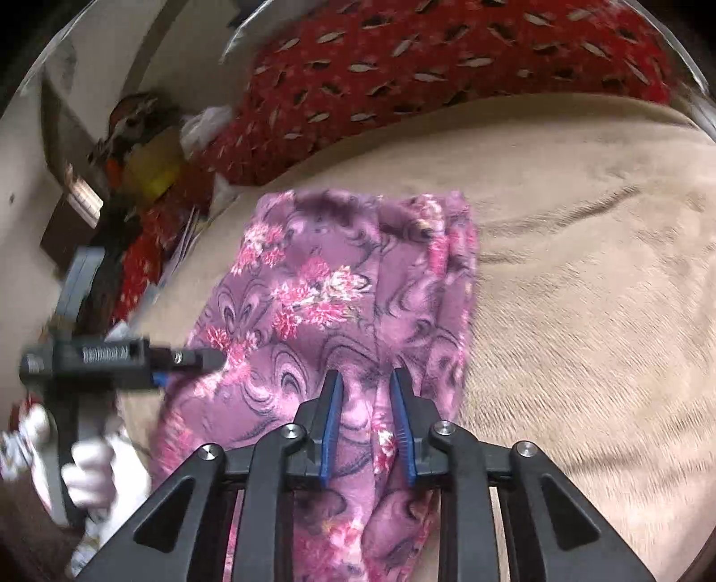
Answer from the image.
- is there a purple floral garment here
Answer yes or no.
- Yes.
